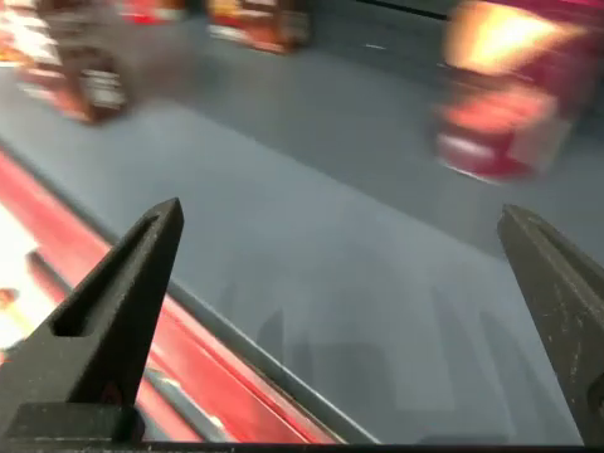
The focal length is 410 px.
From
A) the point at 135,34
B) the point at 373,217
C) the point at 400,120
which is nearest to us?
the point at 373,217

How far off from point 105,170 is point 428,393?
0.756 feet

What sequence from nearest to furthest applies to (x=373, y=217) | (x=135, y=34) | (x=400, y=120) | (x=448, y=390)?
(x=448, y=390) < (x=373, y=217) < (x=400, y=120) < (x=135, y=34)

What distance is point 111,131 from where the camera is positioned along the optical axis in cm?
30.1

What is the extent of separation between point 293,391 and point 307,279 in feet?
0.183

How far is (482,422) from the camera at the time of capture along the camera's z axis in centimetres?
14.9

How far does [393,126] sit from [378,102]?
0.035 meters

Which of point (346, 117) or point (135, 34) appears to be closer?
point (346, 117)

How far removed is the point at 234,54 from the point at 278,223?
0.778 ft

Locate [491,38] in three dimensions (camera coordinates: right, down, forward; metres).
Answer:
(0.097, -0.097, 0.207)

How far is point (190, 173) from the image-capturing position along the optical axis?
26.1 cm

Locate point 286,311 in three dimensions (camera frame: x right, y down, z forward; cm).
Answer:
(-0.7, 3.8, 18.5)

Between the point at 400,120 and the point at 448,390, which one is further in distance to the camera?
the point at 400,120

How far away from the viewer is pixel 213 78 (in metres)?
0.356

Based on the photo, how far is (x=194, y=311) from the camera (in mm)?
188

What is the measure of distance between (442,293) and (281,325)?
0.246 ft

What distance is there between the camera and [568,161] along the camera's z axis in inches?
10.12

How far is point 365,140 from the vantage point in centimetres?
28.2

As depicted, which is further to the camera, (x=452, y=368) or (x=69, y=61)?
(x=69, y=61)

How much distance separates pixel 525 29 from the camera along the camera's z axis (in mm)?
197

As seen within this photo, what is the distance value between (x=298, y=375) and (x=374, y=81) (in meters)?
0.260

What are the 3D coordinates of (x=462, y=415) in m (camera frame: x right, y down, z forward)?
(0.060, 0.071, 0.151)

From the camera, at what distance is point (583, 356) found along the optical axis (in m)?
0.082
